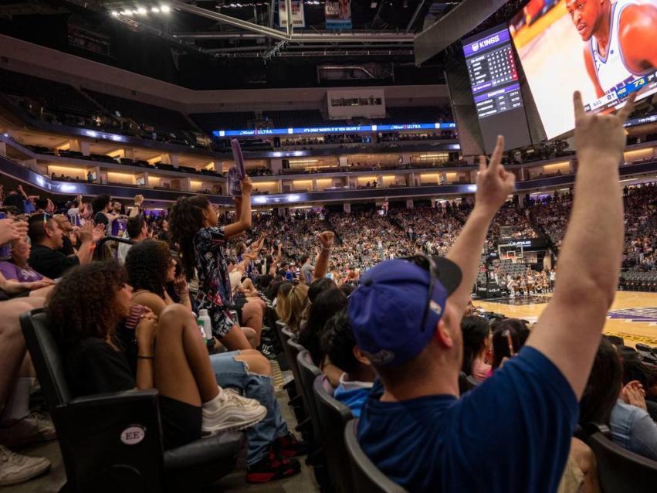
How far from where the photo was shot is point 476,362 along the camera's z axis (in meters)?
2.72

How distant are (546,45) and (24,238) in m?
7.19

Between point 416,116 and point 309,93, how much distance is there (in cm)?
946

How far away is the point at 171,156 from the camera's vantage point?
108 ft

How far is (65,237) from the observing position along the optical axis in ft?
15.0

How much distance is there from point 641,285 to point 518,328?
18.8m

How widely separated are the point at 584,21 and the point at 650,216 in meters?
25.0

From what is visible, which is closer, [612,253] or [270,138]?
[612,253]

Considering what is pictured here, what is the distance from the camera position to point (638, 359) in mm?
2692

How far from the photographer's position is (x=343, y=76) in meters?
39.1

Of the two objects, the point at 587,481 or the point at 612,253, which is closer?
the point at 612,253

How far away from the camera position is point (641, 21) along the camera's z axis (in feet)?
18.2

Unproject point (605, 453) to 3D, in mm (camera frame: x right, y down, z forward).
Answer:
(913, 681, 1559)

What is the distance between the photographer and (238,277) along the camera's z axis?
6.40 metres

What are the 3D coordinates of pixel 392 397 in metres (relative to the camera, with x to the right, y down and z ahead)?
(0.14, 0.34, 1.05)

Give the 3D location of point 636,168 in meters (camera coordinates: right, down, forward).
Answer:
(19.91, -5.07, 30.65)

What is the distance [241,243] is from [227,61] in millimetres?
30644

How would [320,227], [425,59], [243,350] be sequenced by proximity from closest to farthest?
[243,350], [425,59], [320,227]

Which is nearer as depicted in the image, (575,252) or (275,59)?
(575,252)

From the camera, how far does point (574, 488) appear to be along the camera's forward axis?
1595mm

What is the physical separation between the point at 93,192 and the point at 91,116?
7020 millimetres

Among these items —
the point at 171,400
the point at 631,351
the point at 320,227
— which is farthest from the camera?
the point at 320,227

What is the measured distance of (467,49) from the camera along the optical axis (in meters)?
8.58
